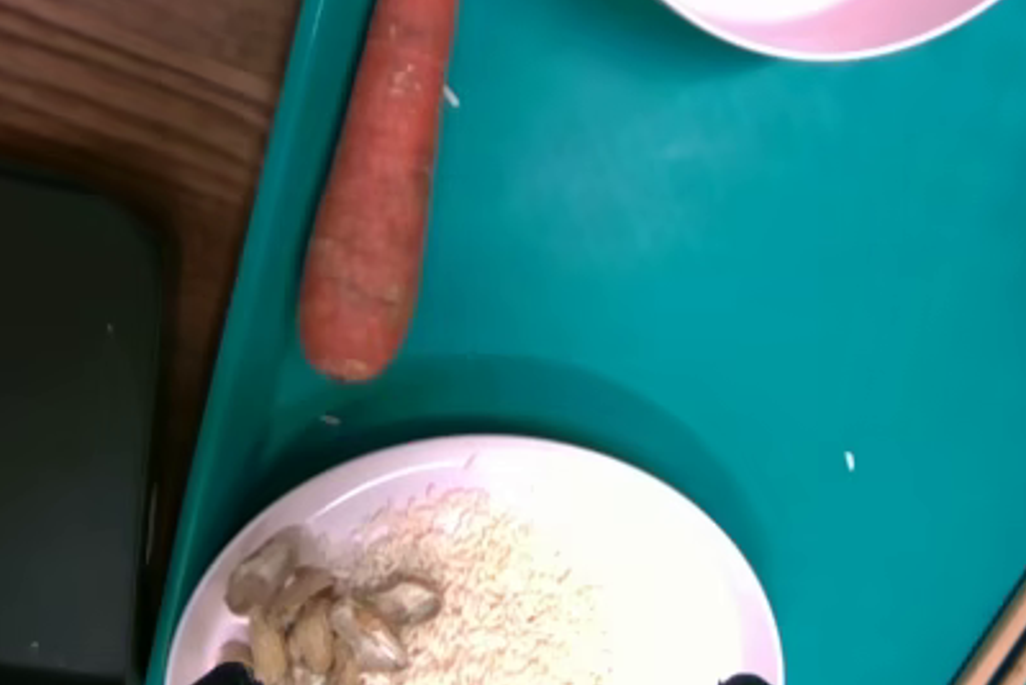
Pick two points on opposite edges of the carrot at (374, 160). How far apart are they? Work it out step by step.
Actual span: about 2.3 cm
Edges: (337, 154), (431, 169)
Apparent span = sqrt((431 - 337)^2 + (169 - 154)^2) = 95 px
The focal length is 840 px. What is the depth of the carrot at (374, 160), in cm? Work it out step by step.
Depth = focal length * actual span / apparent span = 840 * 2.3 / 95 = 20.3 cm
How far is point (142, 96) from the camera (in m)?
0.21
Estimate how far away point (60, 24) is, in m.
0.20
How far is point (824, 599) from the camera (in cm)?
27.0
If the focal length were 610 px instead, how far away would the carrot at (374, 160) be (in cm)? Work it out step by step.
Depth = focal length * actual span / apparent span = 610 * 2.3 / 95 = 14.8 cm
